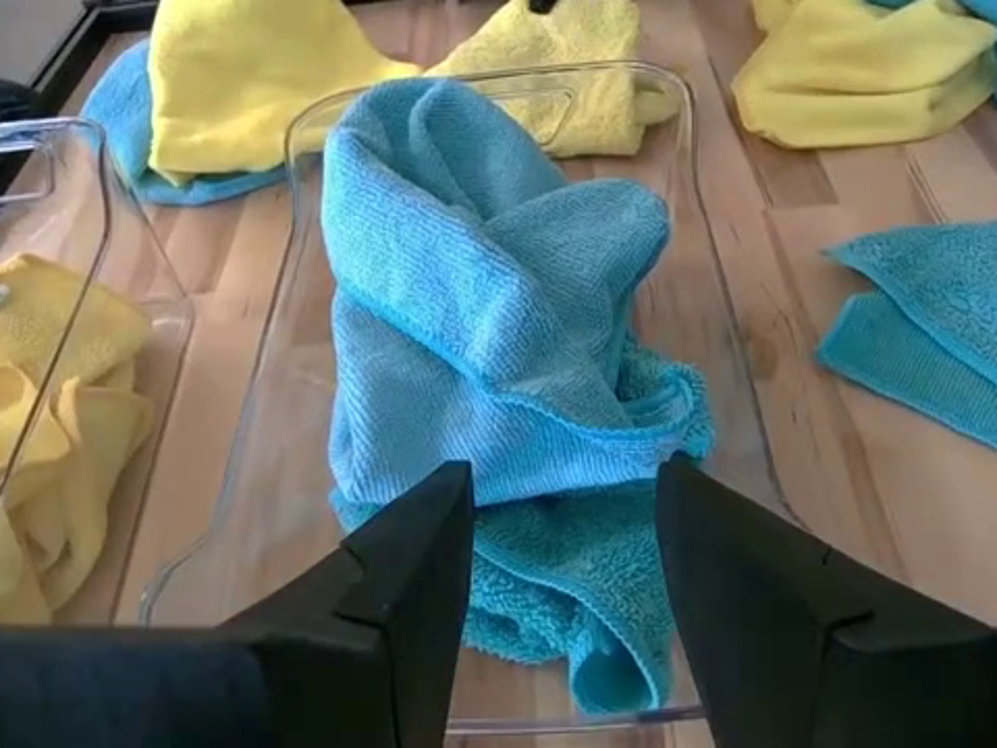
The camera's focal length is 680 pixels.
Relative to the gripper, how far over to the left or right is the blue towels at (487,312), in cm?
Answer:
1.8 centimetres left
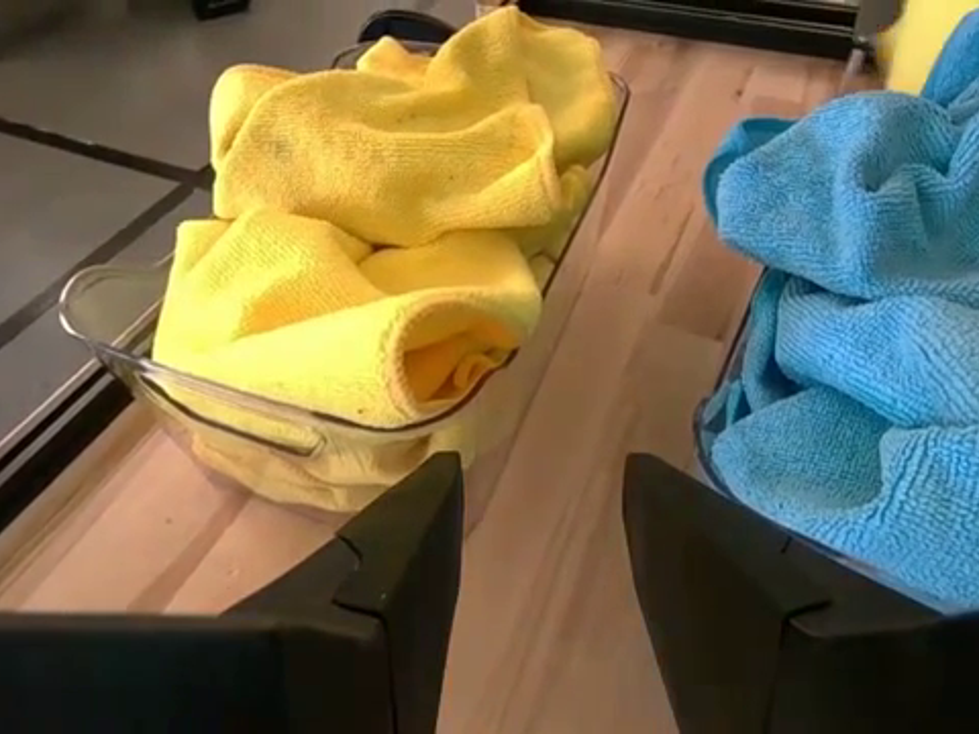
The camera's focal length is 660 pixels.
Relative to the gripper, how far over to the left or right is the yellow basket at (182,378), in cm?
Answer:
11.3 centimetres left
